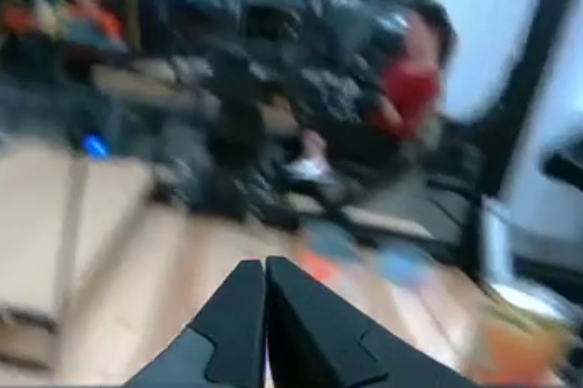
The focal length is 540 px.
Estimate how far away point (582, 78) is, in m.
3.18
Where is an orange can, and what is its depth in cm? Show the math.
Position in the image: (530, 320)
Edges: (479, 320), (562, 361)
Apparent size = √((562 − 479)² + (361 − 320)²) = 93 px
Real size ≈ 7.2 cm
Depth = focal length × real size / apparent size = 540 × 7.2 / 93 = 41.8 cm
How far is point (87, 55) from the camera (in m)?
3.57
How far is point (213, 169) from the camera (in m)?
0.77
